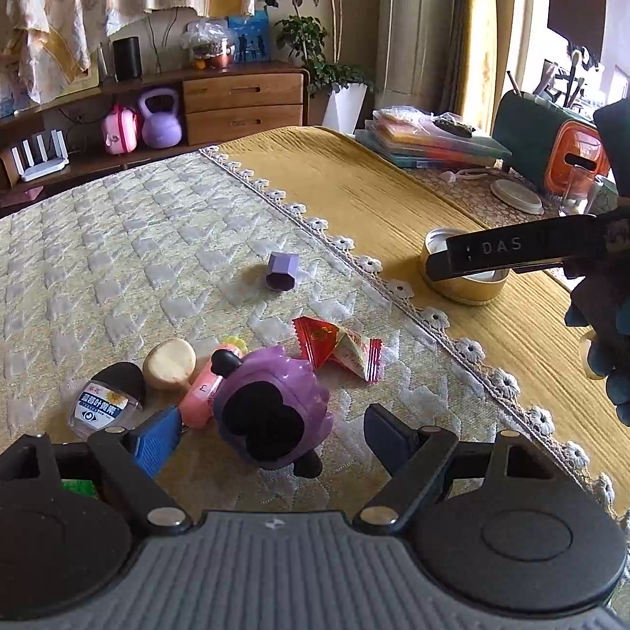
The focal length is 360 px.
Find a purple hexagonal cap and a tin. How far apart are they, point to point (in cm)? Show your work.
Purple hexagonal cap: pixel (281, 272), depth ≈ 25.0 cm
Tin: pixel (466, 286), depth ≈ 24.0 cm
Difference in the image plane ≈ 13.7 cm
Depth difference = 25.0 - 24.0 = 1.0 cm
Straight-line distance = √(difference in the image plane² + depth difference²) = √(13.7² + 1.0²) = 13.7 cm
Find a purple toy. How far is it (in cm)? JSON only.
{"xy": [273, 412], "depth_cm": 13.6}
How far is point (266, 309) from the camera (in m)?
0.25
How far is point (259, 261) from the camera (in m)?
0.29
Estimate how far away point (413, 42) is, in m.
1.14
